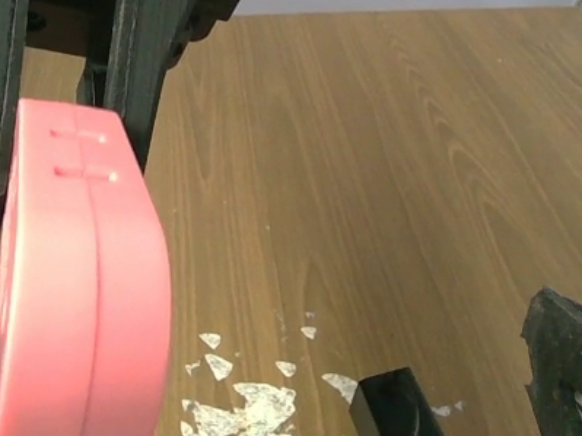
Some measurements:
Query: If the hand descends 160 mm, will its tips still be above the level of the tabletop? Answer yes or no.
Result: Yes.
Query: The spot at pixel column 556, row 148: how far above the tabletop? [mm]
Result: 0 mm.
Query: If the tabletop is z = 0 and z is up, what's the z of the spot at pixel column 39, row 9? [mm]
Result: 233 mm.
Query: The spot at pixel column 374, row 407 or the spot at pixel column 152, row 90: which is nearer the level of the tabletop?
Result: The spot at pixel column 374, row 407.
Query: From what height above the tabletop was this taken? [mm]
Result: 311 mm.
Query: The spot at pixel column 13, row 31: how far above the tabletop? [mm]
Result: 256 mm.
